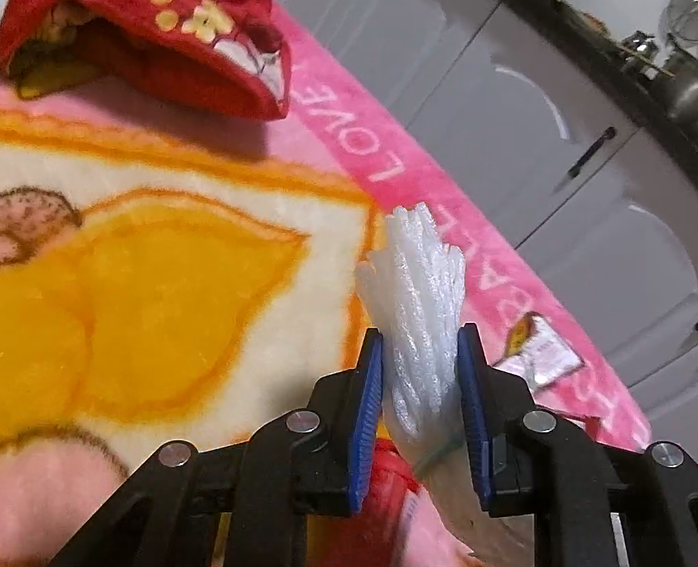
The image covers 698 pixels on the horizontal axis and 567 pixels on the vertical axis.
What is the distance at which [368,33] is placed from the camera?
3.171 feet

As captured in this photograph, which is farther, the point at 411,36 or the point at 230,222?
the point at 411,36

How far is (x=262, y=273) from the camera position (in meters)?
0.23

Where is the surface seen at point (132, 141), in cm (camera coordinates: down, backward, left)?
(-8.4, -23.2, 14.1)

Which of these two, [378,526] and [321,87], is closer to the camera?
[378,526]

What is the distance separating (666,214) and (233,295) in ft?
2.37

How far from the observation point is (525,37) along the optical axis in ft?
2.22

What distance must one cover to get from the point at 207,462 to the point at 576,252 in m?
0.81

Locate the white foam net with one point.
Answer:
(420,329)

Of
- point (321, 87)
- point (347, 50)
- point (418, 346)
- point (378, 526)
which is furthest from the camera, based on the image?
point (347, 50)

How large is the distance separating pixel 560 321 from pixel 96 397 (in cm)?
34.7

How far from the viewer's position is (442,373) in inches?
4.51

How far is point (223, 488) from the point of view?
7.0 centimetres

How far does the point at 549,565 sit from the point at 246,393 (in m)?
0.16

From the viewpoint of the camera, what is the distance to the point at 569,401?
282mm

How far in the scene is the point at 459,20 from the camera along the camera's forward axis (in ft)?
2.53

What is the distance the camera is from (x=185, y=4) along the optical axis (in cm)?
19.4

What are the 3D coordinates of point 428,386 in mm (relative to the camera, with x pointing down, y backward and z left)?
(29, -114, -21)
